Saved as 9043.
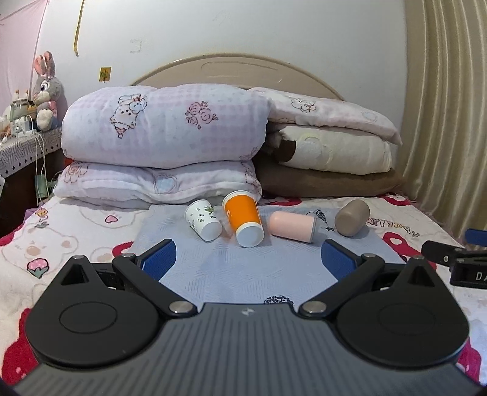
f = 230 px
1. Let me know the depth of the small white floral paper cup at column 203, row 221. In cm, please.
About 47.9 cm
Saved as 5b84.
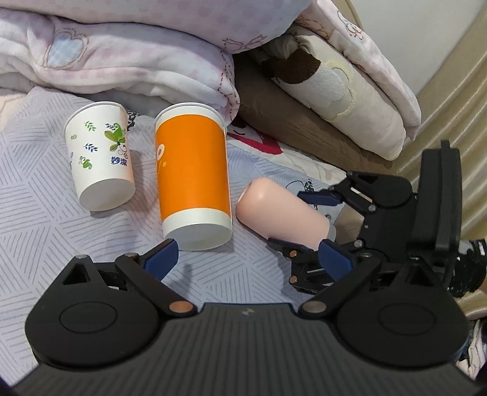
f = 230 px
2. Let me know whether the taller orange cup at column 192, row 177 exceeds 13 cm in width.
No
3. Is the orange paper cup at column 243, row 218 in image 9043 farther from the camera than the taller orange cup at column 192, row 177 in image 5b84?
Yes
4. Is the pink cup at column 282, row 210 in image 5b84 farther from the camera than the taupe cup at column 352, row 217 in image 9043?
No
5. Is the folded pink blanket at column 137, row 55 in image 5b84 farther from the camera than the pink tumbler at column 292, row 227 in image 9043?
No
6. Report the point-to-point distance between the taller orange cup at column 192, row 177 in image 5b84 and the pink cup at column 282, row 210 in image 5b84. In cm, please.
About 10.4 cm
